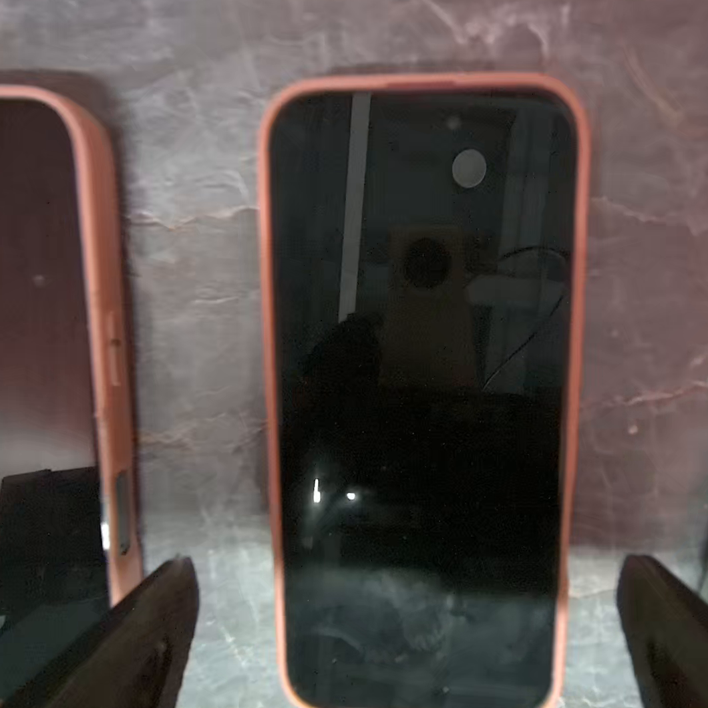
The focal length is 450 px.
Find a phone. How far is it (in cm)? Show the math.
Pixel: (425, 178)
Edge pixels: (267, 396), (577, 400)
Apparent size = sqrt((577 - 267)^2 + (400 - 396)^2) = 310 px
Physical size ≈ 7.7 cm
Depth = focal length * physical size / apparent size = 450 * 7.7 / 310 = 11.2 cm
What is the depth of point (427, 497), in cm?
11.5
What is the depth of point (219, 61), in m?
0.112
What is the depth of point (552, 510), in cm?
11.3
